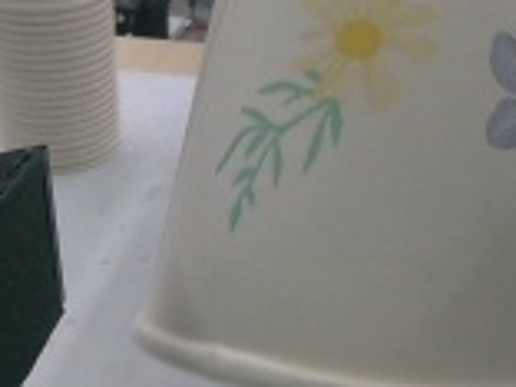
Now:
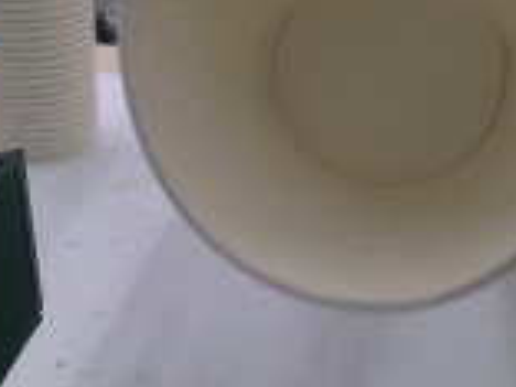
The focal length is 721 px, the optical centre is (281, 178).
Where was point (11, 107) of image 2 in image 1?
[34, 118]
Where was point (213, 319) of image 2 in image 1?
hidden
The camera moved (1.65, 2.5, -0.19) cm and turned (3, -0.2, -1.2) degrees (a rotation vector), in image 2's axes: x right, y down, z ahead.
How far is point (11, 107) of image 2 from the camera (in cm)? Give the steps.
In image 1: (34, 118)
Lens distortion: small
Without the rotation = (34, 118) rotated by (-3, 0.2, 1.2) degrees = (38, 151)
Shift in y = 151 - 107 = 44 px
Pixels from centre = 151 - 178 = -27 px
Depth = (focal length · move down - pixels from centre · move ahead) / shift = (721 · 2.5 - (-27) · (-0.19)) / 44 = (1802.5 - 5.13) / 44 = 1797.37 / 44 = 40.8 cm
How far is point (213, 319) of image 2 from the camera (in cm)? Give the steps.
In image 1: hidden, so can't triangulate
Estimated depth ≈ 31.2 cm
